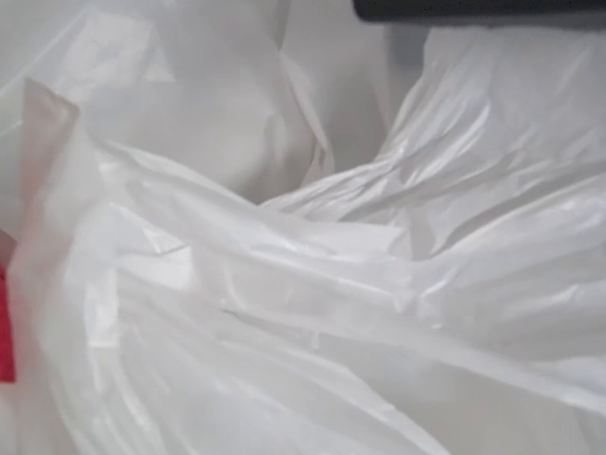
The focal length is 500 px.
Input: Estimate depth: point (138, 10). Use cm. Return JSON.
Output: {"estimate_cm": 15.8}
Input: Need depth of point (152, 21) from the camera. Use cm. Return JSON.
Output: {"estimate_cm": 15.8}
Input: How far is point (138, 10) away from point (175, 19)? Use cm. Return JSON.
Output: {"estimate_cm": 1.1}
